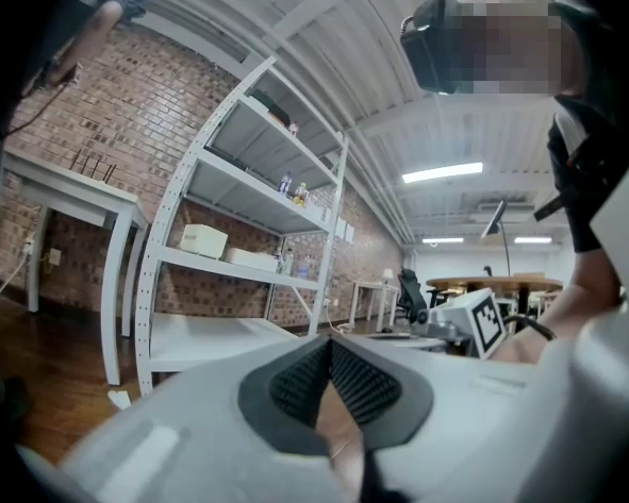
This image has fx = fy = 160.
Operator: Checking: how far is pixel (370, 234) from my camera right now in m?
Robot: 3.09 m.
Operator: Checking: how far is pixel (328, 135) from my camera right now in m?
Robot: 1.23 m.
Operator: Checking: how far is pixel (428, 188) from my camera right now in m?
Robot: 2.60 m.
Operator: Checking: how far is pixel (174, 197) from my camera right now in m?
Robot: 0.47 m.
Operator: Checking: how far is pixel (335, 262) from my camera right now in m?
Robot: 2.23 m.
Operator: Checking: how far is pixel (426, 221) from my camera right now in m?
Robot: 3.74 m.
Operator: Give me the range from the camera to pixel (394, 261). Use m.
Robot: 4.28 m.
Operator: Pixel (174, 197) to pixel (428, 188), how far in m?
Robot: 3.60 m.
